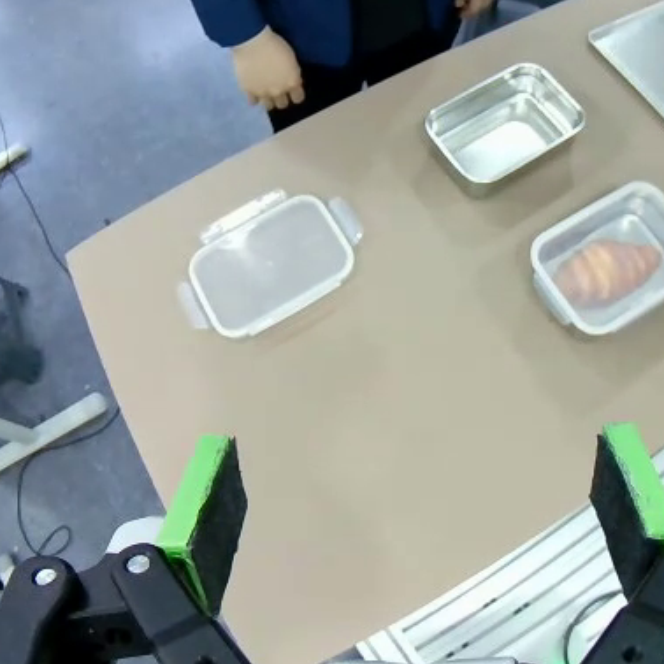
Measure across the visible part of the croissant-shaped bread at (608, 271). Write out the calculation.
Physical size ≈ 7.2 cm
Edge pixels: (595, 243), (621, 296)
Size in the image = sqrt((621 - 595)^2 + (296 - 243)^2) = 59 px
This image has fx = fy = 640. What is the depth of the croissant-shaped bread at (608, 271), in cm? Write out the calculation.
Distance from the camera = focal length * physical size / size in the image = 640 * 7.2 / 59 = 78.1 cm
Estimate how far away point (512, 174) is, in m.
0.765
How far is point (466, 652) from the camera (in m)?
0.696
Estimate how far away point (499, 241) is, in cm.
76.5
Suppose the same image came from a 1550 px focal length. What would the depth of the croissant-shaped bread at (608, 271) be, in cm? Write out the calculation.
Distance from the camera = focal length * physical size / size in the image = 1550 * 7.2 / 59 = 189.2 cm
